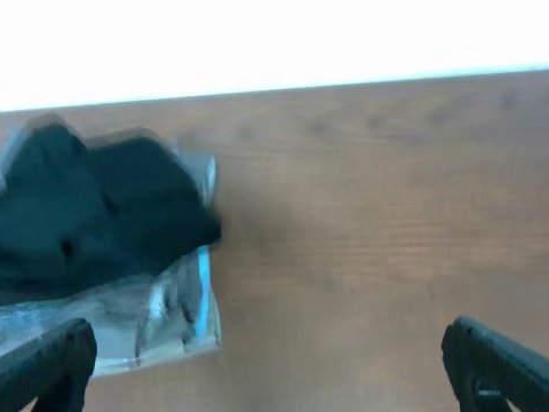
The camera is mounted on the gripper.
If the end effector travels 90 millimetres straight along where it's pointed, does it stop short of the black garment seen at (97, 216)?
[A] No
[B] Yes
B
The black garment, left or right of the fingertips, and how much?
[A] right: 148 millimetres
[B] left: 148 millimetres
B
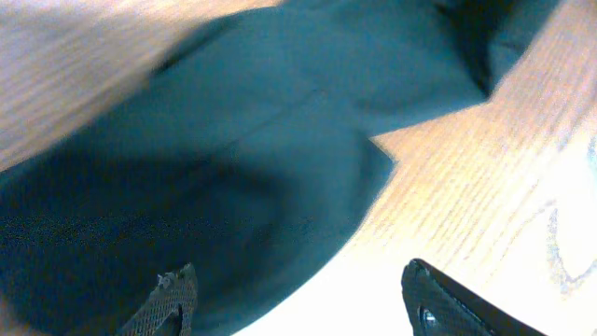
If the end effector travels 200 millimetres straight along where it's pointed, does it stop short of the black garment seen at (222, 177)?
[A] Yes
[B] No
B
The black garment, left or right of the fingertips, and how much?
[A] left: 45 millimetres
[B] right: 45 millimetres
A
